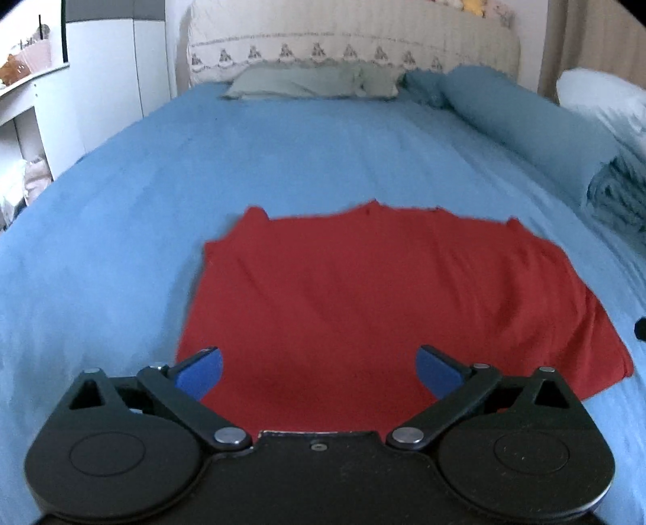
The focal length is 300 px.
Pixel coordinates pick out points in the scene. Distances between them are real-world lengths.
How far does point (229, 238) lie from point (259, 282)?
0.251ft

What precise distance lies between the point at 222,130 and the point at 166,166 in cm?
20.4

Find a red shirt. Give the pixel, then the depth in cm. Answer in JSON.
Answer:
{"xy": [363, 291], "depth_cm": 26.0}

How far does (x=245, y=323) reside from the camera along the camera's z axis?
0.23 metres

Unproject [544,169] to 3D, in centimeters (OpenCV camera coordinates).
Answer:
(51.0, -25.9, 51.5)

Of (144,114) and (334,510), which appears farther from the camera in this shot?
(144,114)

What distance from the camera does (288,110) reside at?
29.45 inches

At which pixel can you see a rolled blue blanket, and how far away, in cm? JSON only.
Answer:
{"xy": [525, 120], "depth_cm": 55.4}

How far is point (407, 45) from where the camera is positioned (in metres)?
1.11

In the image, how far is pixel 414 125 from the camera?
70.9 centimetres

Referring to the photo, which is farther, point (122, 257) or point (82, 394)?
point (122, 257)

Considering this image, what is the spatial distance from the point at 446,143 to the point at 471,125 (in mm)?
328

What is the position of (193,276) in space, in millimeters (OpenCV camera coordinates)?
(-128, -6, 280)

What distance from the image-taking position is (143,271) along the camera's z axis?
28.1cm

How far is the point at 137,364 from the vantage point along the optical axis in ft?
0.68

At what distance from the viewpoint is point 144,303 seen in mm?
253

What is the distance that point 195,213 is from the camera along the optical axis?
1.169 feet

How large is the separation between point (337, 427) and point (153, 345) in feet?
0.54

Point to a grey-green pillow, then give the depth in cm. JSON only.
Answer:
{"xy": [306, 82], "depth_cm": 93.2}

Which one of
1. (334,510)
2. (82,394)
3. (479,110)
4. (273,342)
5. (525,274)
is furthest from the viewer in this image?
(479,110)

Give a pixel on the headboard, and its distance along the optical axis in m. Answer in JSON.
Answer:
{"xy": [355, 36], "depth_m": 1.095}
